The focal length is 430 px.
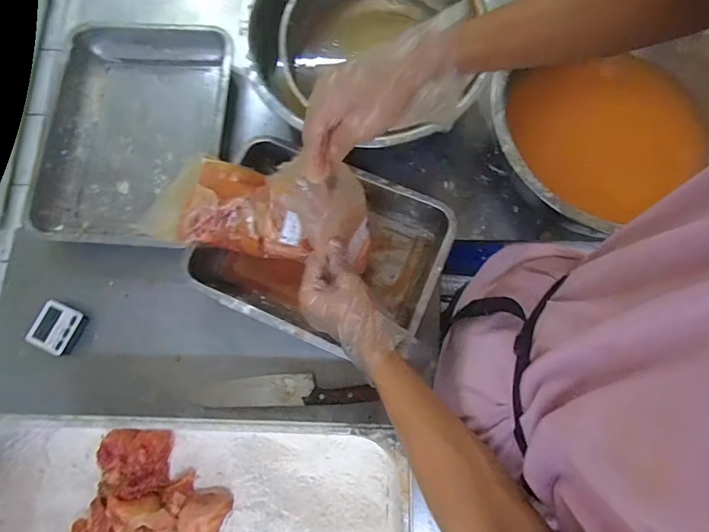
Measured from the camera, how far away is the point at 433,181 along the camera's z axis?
720mm

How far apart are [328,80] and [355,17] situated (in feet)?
1.43

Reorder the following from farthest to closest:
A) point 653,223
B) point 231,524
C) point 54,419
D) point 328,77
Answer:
point 231,524 > point 54,419 > point 328,77 > point 653,223

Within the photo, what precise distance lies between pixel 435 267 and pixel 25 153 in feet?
6.22

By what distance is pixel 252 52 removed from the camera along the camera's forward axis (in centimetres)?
63.7

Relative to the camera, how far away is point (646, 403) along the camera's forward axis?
251mm

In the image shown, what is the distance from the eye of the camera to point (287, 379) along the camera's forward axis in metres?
0.65

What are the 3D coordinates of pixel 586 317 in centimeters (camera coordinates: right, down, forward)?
(18.4, 4.1, 34.2)

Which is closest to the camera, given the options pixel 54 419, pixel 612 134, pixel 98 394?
pixel 54 419

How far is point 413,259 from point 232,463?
395 mm

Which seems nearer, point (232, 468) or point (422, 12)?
point (232, 468)

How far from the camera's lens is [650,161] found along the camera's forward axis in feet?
2.68

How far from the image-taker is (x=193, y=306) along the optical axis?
0.69 meters

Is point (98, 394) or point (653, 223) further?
point (98, 394)

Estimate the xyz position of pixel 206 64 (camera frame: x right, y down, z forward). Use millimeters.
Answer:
(-267, -363, 778)

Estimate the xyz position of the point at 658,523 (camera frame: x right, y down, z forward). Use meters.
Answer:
(0.152, 0.129, 0.216)

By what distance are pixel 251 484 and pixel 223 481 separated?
4.8 cm

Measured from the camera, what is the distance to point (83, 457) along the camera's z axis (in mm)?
624

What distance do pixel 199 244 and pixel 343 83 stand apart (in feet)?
1.16

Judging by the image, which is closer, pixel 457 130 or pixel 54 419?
pixel 54 419

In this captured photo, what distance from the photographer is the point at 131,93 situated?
76.7 cm

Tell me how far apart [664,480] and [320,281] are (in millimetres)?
364

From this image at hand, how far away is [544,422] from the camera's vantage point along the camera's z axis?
0.33 meters
